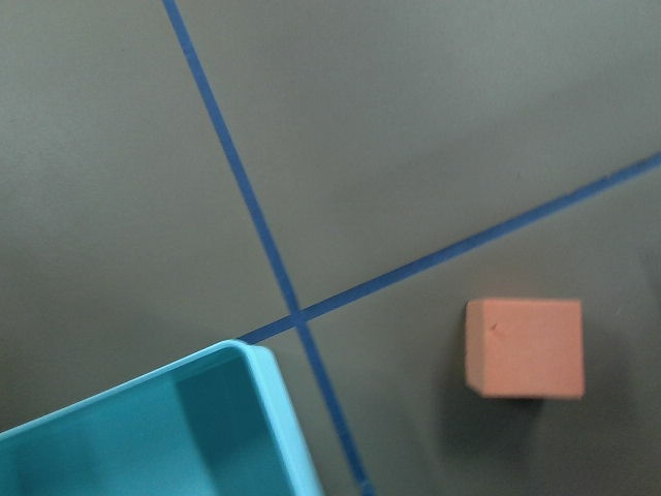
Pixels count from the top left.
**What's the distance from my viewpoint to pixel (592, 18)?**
39.2 cm

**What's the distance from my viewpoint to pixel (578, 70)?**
38.7 cm

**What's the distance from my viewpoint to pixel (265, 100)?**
39.7 cm

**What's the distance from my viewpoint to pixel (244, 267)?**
38.0 cm

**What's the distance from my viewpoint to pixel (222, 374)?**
36.9 cm

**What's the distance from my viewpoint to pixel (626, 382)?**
35.4 cm

